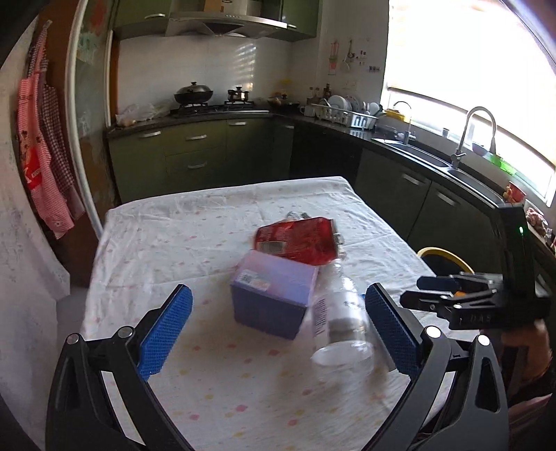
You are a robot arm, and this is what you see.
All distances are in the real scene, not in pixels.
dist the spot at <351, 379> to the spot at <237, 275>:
0.6 ft
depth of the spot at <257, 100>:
5.9 ft
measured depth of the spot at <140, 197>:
4.4 ft
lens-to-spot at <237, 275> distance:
0.7 ft
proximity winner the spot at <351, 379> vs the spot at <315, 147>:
The spot at <351, 379>
